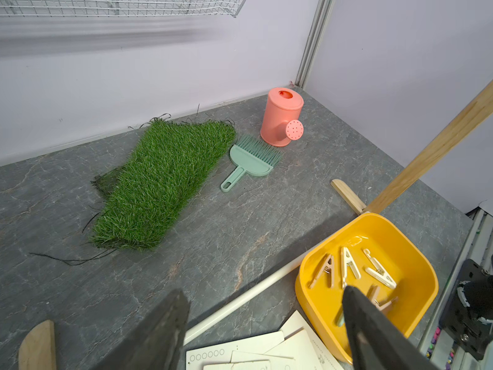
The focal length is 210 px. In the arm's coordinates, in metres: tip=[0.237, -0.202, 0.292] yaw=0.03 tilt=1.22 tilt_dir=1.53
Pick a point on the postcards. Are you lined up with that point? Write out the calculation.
Postcards: pixel (234, 351)
Going straight down, the gripper lands at: (225, 357)
Error right in the picture ≈ 0.011 m
Error up in the picture ≈ 0.007 m
Picture right, in the arm's axes = (cos(yaw), sin(yaw)) = (cos(0.03), sin(0.03)) = (1.000, 0.030)
Picture up, in the arm's axes = (-sin(yaw), cos(yaw)) = (-0.030, 1.000)
Move = error right × picture right + error up × picture up = 0.011 × (1.000, 0.030) + 0.007 × (-0.030, 1.000) = (0.011, 0.007) m
Target = tip + move = (0.237, -0.202) + (0.011, 0.007) = (0.248, -0.195) m
Length of the move = √(0.011² + 0.007²) = 0.013 m
Lined up (within 0.02 m)? 0.013 < 0.02, so yes
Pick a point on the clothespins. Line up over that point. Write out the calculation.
Clothespins: pixel (350, 262)
Going straight down, the gripper lands at: (225, 357)
Error right in the picture ≈ 0.228 m
Error up in the picture ≈ 0.141 m
Picture right, in the arm's axes = (cos(yaw), sin(yaw)) = (cos(0.03), sin(0.03)) = (1.000, 0.030)
Picture up, in the arm's axes = (-sin(yaw), cos(yaw)) = (-0.030, 1.000)
Move = error right × picture right + error up × picture up = 0.228 × (1.000, 0.030) + 0.141 × (-0.030, 1.000) = (0.224, 0.148) m
Target = tip + move = (0.237, -0.202) + (0.224, 0.148) = (0.461, -0.054) m
Length of the move = √(0.224² + 0.148²) = 0.268 m
Lined up before moving (within 0.02 m)? 0.268 ≥ 0.02, so no
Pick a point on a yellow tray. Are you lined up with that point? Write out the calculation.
Yellow tray: pixel (423, 275)
Going straight down, the gripper lands at: (225, 357)
Error right in the picture ≈ 0.346 m
Error up in the picture ≈ 0.112 m
Picture right, in the arm's axes = (cos(yaw), sin(yaw)) = (cos(0.03), sin(0.03)) = (1.000, 0.030)
Picture up, in the arm's axes = (-sin(yaw), cos(yaw)) = (-0.030, 1.000)
Move = error right × picture right + error up × picture up = 0.346 × (1.000, 0.030) + 0.112 × (-0.030, 1.000) = (0.343, 0.122) m
Target = tip + move = (0.237, -0.202) + (0.343, 0.122) = (0.580, -0.080) m
Length of the move = √(0.343² + 0.122²) = 0.364 m
Lined up (within 0.02 m)? 0.364 ≥ 0.02, so no
